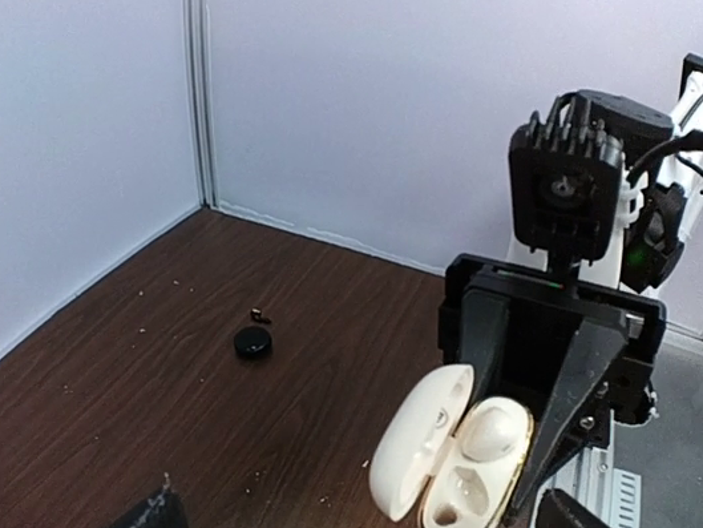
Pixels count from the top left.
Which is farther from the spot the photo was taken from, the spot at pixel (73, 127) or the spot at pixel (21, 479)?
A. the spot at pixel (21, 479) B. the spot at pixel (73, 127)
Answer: B. the spot at pixel (73, 127)
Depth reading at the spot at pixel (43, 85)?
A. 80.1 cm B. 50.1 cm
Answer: B. 50.1 cm
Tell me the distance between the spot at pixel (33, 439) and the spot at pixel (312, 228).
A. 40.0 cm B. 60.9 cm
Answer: B. 60.9 cm
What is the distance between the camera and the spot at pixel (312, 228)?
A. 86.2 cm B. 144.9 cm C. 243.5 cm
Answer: A. 86.2 cm
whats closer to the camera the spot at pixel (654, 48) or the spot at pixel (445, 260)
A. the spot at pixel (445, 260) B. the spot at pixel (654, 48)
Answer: B. the spot at pixel (654, 48)
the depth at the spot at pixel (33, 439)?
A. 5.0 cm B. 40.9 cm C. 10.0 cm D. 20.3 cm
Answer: B. 40.9 cm
